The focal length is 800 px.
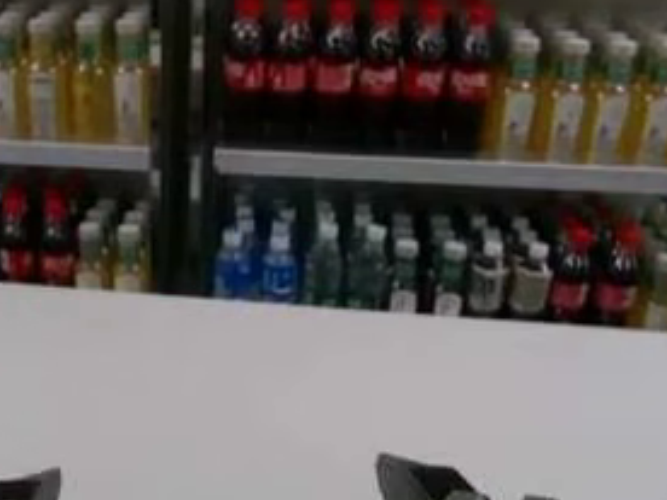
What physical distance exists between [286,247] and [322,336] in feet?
2.597

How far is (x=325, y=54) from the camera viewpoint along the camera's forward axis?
51.72 inches

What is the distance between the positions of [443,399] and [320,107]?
865mm

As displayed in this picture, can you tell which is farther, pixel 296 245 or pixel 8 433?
pixel 296 245

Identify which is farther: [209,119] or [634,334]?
[209,119]

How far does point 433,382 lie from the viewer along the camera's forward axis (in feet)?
1.856

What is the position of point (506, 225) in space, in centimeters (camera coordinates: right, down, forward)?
(30.8, -4.1, 154.6)

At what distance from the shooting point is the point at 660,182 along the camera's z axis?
53.87 inches

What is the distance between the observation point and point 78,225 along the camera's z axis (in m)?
1.400

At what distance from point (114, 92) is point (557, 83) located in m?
0.702

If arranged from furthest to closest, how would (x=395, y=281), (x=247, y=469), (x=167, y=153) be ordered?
(x=395, y=281) > (x=167, y=153) > (x=247, y=469)

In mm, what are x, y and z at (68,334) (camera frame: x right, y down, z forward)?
(-198, 63, 574)

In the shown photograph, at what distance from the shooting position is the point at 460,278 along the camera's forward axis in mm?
1424

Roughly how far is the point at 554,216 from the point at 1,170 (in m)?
1.057

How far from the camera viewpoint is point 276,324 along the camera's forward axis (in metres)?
0.620

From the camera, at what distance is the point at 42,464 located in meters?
0.434

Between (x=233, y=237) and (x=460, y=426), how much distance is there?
91.3cm

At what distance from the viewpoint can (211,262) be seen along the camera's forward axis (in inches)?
55.13

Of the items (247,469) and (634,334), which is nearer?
(247,469)

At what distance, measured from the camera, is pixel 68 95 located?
4.311ft

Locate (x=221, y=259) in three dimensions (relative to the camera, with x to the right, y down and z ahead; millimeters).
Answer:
(-196, 17, 1369)

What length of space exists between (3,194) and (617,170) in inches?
41.01

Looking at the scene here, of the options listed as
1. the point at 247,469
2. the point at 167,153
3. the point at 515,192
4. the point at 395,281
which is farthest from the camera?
the point at 515,192
